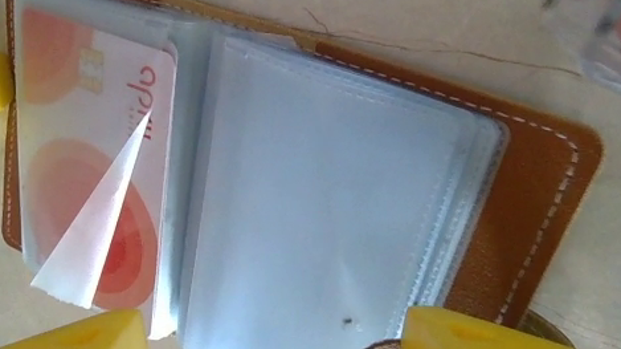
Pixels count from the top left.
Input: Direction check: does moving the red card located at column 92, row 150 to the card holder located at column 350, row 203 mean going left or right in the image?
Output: Right.
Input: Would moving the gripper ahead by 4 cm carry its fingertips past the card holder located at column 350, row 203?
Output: Yes.
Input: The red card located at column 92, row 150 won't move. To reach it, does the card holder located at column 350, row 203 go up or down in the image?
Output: Up.
